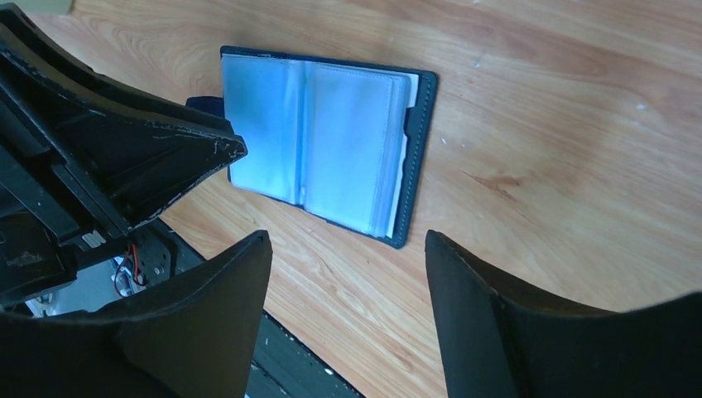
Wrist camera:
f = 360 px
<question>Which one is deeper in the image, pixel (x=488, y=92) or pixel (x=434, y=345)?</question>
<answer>Pixel (x=434, y=345).</answer>
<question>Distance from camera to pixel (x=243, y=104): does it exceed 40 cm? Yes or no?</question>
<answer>No.</answer>
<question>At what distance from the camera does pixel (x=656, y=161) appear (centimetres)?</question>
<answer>Around 14.3 cm.</answer>
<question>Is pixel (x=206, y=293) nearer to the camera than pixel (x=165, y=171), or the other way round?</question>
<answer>Pixel (x=206, y=293).</answer>
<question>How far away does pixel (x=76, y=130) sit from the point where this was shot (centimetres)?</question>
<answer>Around 15.9 cm.</answer>
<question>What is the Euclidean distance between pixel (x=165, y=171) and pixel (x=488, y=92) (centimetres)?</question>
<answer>Around 17.4 cm.</answer>
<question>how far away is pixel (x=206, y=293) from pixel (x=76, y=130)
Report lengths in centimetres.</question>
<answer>Around 12.8 cm.</answer>
